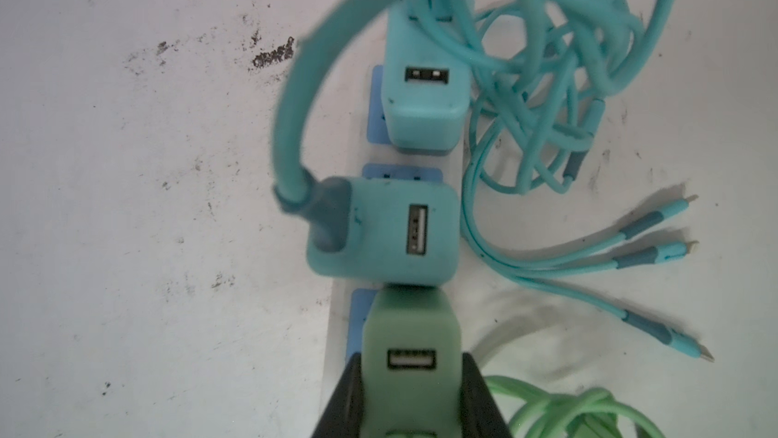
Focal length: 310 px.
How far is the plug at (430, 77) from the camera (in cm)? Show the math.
Real size ≈ 2.5 cm
Endpoints: (382, 73), (471, 82)
Apparent size = √((471 − 382)² + (82 − 73)²) = 89 px
Depth = focal length × real size / apparent size = 310 × 2.5 / 89 = 8.7 cm
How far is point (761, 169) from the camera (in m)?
0.150
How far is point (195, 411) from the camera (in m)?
0.137
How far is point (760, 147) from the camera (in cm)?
15.1
